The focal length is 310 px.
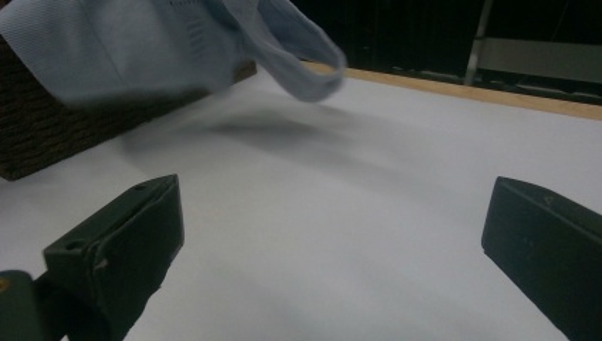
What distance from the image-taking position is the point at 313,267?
21.3 cm

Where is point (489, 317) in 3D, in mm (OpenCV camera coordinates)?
(108, 84, 175)

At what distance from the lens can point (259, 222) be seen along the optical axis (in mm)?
252

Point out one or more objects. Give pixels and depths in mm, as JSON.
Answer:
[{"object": "cloth", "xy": [178, 43], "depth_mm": 285}]

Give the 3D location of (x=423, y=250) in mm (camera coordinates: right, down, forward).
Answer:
(87, 57, 217)

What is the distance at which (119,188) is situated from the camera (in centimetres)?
30.3

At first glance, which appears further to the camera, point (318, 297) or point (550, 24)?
point (550, 24)

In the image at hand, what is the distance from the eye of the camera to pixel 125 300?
0.218ft

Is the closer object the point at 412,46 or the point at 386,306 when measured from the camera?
the point at 386,306

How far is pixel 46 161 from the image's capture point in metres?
0.338

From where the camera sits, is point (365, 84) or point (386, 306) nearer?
point (386, 306)

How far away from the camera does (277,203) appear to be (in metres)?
0.268

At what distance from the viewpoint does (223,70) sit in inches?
12.50

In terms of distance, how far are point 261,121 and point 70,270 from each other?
0.347 meters

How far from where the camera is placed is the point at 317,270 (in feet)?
0.690

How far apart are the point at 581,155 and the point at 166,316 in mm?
377

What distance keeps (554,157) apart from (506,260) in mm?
282

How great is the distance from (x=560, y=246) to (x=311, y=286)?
155 mm
